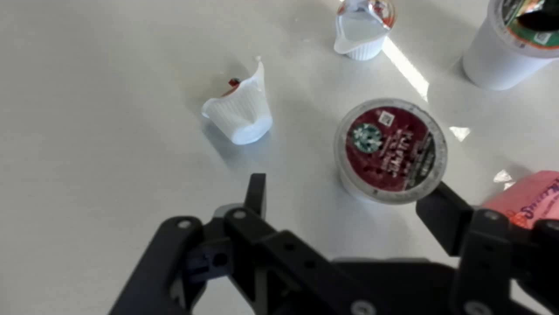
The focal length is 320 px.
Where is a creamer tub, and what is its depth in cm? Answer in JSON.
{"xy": [362, 33], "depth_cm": 18.1}
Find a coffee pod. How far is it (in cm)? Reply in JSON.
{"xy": [391, 151], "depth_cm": 14.8}
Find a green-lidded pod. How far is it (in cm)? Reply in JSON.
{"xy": [509, 48], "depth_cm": 15.9}
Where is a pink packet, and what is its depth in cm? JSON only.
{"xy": [540, 196], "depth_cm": 16.8}
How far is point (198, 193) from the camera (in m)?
0.195
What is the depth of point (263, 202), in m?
0.144
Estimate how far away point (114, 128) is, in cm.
21.2
